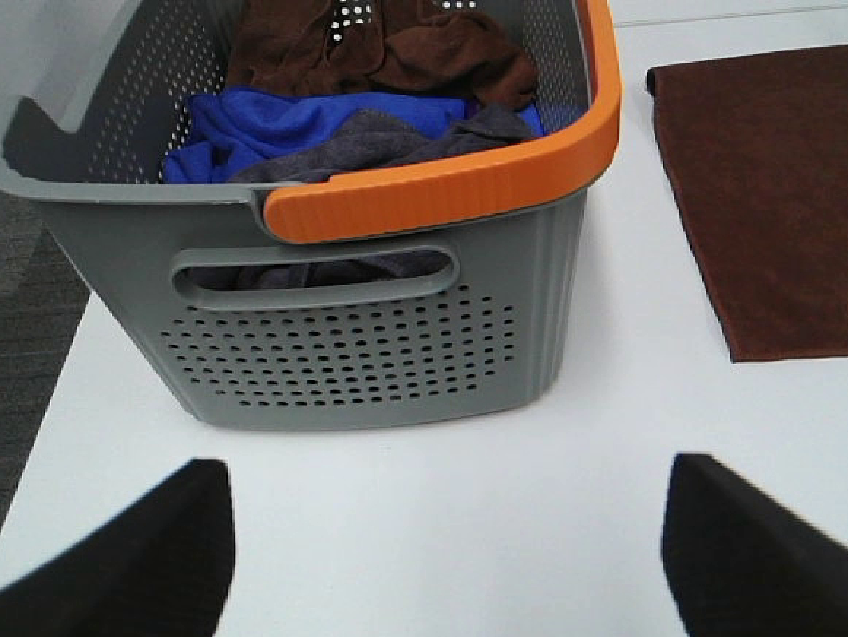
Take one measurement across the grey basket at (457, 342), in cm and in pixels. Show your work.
Physical size ≈ 29.4 cm
Opposite edges: (17, 97), (545, 390)
Size in pixels = √((545 - 17)² + (390 - 97)²) = 604 px
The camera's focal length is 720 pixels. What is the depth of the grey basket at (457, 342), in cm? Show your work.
Depth = focal length · physical size / size in pixels = 720 · 29.4 / 604 = 35.0 cm
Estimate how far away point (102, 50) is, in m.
0.410
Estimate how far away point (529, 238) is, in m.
0.309
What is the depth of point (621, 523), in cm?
37.3
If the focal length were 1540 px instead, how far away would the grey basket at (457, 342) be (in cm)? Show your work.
Depth = focal length · physical size / size in pixels = 1540 · 29.4 / 604 = 75.0 cm
